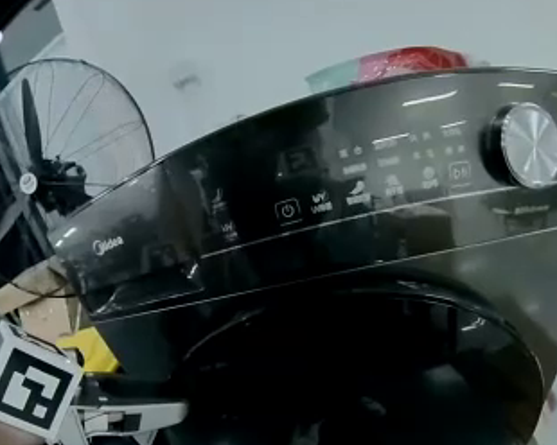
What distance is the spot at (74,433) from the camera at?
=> 14.2 cm.
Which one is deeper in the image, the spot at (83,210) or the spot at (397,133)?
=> The spot at (83,210).
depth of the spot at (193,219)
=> 22.7 cm.
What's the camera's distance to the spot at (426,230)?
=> 20.8 cm.
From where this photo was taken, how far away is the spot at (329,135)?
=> 20.3 cm.
